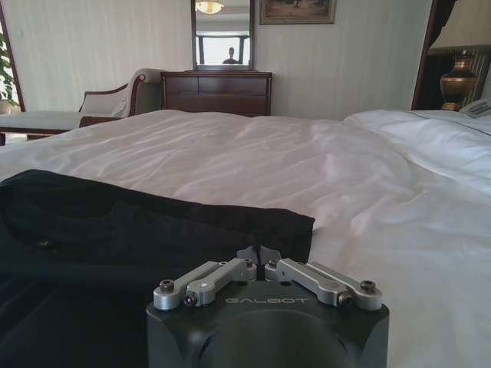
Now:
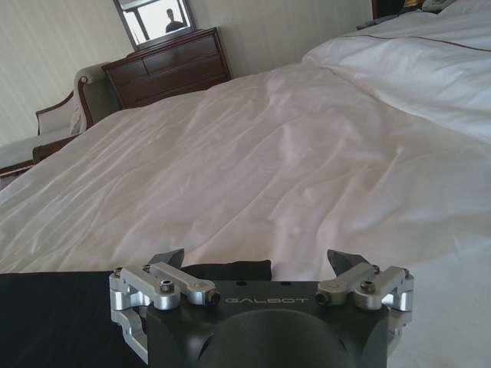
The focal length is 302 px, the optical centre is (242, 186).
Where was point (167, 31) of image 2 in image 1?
[224, 63]
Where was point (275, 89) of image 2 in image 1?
[319, 130]
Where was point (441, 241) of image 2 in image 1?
[452, 243]
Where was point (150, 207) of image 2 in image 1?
[206, 174]
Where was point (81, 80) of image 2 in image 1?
[140, 77]
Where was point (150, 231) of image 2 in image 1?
[207, 188]
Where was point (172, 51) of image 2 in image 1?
[226, 80]
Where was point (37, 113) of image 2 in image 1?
[86, 92]
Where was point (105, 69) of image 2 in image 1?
[163, 75]
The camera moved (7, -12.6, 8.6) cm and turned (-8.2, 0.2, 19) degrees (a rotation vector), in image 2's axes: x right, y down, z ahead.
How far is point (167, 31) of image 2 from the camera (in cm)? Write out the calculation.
In image 1: (224, 63)
Lens distortion: small
Without the rotation = (224, 63) rotated by (8.2, -0.2, -19) degrees = (172, 24)
Parallax in y = 24 − 31 = -7 px, too small to triangulate
Estimated depth ≈ 310.3 cm
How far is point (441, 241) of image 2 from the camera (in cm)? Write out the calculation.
In image 1: (452, 243)
Lens distortion: small
Without the rotation = (452, 243) rotated by (8.2, -0.2, -19) degrees = (450, 129)
Parallax in y = 129 − 241 = -112 px
Pixels from centre = 129 − 186 = -57 px
Depth = (focal length × move down − pixels from centre × move ahead) / parallax = (302 × (-12.6) − (-57) × 8.6) / (-112) = (-3805.2 − (-490.2)) / (-112) = -3315 / (-112) = 29.6 cm
